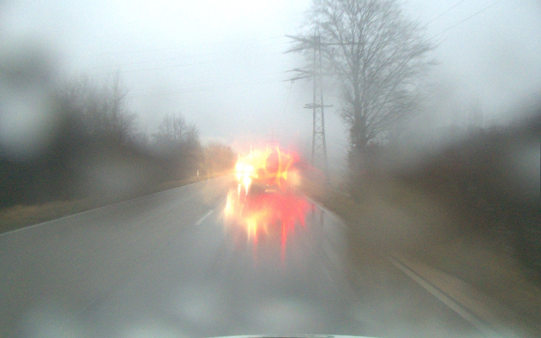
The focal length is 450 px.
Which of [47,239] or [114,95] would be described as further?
[114,95]

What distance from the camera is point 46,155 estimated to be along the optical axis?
1949 cm

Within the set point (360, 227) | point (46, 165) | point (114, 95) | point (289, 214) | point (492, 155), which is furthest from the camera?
point (114, 95)

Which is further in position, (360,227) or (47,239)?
(360,227)

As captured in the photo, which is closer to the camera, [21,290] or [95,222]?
[21,290]

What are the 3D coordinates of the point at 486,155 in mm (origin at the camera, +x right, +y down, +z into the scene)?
(5056, -244, 10867)

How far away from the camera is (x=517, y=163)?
8.17m

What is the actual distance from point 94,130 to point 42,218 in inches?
658

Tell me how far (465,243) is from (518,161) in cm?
277

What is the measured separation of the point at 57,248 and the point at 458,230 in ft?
30.3

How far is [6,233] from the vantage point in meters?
10.1

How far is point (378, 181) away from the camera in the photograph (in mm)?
20162

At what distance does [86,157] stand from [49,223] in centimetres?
1468

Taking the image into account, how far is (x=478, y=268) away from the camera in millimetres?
6841

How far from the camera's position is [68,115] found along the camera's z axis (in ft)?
77.6

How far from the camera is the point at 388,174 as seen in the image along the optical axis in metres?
18.5

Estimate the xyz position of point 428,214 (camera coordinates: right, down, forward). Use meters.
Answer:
(4.51, 1.33, 13.31)

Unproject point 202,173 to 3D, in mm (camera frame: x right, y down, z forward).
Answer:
(-7131, 683, 44701)

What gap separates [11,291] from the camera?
5474mm

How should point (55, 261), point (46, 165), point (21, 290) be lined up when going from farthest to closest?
point (46, 165) > point (55, 261) > point (21, 290)

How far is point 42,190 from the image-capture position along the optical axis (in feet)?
65.6

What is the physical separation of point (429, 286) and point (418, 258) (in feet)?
5.73

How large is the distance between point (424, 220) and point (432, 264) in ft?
18.7
